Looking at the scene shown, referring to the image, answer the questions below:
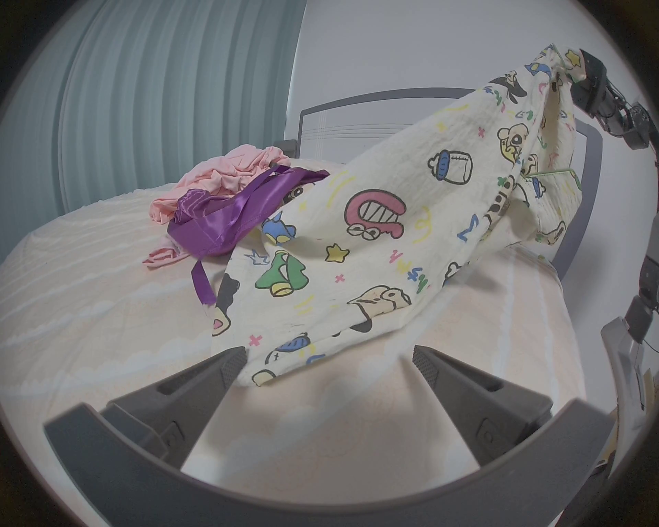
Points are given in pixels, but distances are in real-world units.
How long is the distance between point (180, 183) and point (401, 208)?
0.42m

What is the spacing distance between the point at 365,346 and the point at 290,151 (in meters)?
1.37

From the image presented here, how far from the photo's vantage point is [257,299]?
12.2 cm

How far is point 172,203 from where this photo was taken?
255 mm

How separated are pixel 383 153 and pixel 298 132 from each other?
1280 millimetres

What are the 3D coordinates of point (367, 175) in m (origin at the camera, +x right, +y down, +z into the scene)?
(0.026, -0.058, 0.108)

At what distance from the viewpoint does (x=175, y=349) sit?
89 millimetres

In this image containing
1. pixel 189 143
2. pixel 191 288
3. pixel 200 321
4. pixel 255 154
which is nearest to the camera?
pixel 200 321

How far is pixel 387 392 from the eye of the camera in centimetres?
9.0

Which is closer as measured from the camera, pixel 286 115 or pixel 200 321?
pixel 200 321

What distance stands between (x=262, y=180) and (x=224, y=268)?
9.8cm

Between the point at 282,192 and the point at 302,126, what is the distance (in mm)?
1201

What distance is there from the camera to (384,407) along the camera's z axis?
8.2 centimetres

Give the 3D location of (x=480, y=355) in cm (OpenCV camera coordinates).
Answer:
(12.8, 7.8, 10.9)

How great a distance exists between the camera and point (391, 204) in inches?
4.57

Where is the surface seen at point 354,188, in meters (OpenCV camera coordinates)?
(0.018, -0.050, 0.113)

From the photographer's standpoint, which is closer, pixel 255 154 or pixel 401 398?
pixel 401 398

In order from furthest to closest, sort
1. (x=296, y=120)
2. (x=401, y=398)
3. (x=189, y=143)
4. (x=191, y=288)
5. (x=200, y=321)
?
(x=296, y=120), (x=189, y=143), (x=191, y=288), (x=200, y=321), (x=401, y=398)

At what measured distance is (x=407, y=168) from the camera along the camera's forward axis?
0.335ft

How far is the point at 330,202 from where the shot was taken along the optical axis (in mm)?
121

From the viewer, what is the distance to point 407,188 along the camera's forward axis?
109 mm

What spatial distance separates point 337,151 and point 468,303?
918 millimetres

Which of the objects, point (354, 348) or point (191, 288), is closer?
point (354, 348)
